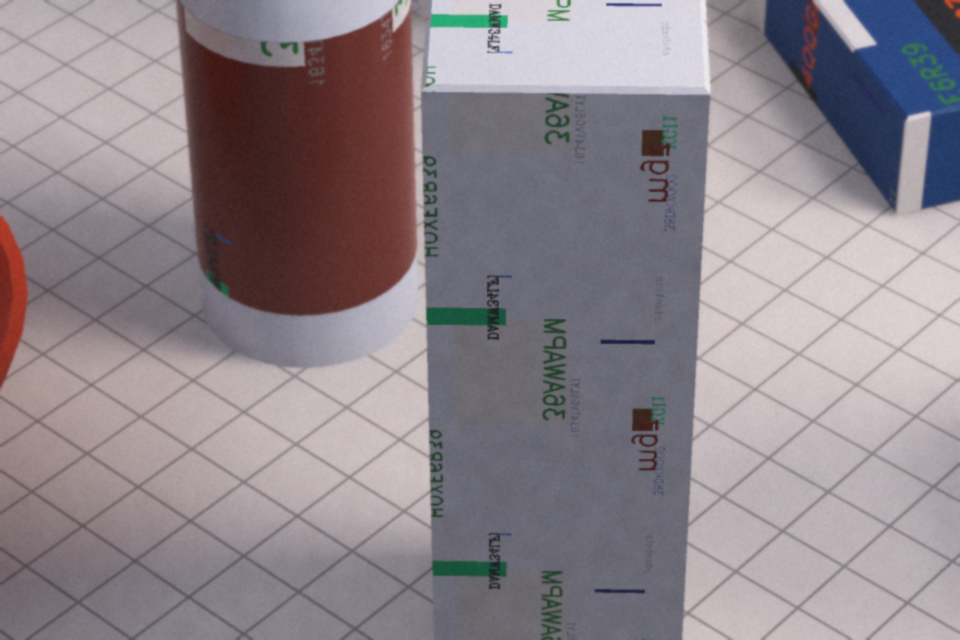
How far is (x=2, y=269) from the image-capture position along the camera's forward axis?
62.9 centimetres

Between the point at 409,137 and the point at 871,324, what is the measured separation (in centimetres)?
11.3

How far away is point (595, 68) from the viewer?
442mm

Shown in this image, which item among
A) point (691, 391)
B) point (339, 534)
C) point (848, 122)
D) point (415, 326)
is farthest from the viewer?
point (848, 122)

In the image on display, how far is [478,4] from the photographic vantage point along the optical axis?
45.5 cm

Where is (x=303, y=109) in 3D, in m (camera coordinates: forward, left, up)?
(0.619, 0.036, 0.043)

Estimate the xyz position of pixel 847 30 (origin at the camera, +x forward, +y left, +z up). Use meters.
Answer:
(0.712, -0.086, 0.068)

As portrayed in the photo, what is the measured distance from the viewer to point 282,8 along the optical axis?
0.603 meters

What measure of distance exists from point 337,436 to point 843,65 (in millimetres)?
159

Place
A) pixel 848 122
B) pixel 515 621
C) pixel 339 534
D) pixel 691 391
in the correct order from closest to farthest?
pixel 691 391 < pixel 515 621 < pixel 339 534 < pixel 848 122

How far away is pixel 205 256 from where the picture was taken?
0.660 m

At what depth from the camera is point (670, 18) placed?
0.452 m

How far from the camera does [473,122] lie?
0.443 m

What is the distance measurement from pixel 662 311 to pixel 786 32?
0.956 ft

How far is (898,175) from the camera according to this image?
2.286 ft

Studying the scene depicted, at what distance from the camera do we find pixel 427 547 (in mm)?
621

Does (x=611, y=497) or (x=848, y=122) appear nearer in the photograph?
(x=611, y=497)

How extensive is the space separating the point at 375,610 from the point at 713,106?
0.187m

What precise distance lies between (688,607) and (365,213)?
0.359 ft

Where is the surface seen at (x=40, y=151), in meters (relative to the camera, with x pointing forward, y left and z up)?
(0.725, 0.105, 0.040)

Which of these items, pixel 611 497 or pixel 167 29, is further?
pixel 167 29

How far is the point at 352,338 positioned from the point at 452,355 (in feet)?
0.627

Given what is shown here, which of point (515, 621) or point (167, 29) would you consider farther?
point (167, 29)
